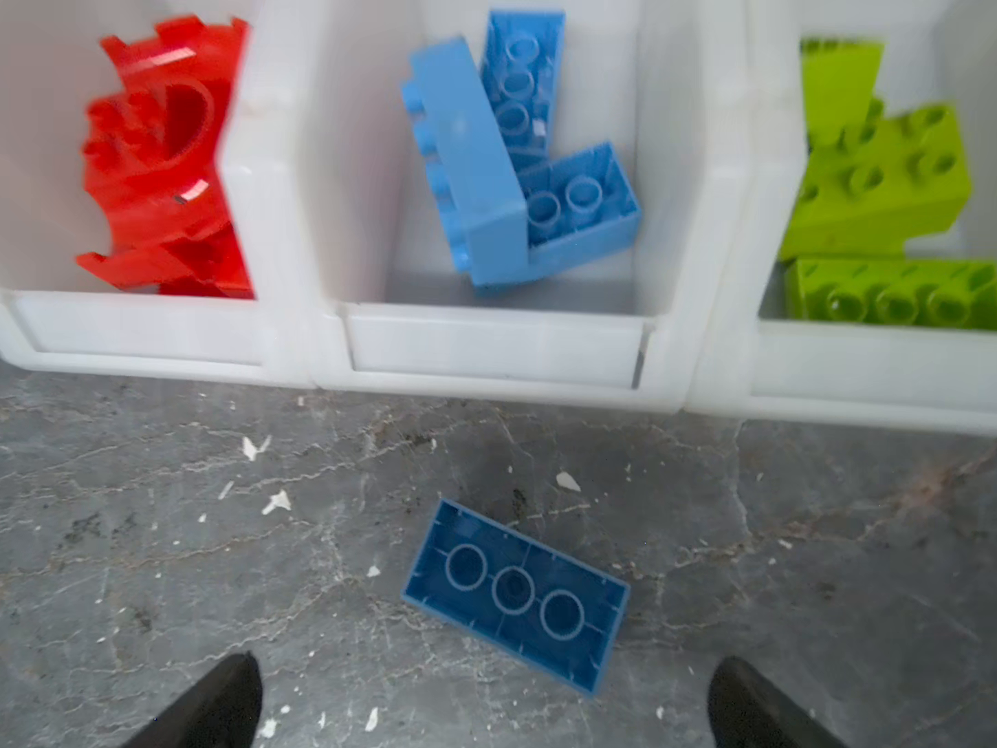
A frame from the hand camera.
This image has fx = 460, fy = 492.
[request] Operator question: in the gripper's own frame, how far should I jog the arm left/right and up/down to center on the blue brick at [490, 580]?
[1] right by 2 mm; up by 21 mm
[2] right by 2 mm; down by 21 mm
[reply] 2
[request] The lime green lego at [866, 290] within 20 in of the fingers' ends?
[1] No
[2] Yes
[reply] 2
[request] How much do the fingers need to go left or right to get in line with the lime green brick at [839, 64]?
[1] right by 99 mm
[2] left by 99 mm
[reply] 1
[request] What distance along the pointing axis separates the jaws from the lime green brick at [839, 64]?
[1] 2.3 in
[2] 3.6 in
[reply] 2
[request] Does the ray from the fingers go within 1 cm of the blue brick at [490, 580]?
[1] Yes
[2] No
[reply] 2
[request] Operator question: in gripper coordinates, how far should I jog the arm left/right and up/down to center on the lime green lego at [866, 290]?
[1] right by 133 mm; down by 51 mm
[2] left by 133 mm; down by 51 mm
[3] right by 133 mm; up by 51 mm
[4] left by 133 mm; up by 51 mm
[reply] 3
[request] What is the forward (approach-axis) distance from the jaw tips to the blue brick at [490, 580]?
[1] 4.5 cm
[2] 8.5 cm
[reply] 1
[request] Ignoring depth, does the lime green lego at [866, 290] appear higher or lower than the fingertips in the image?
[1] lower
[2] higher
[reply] 2
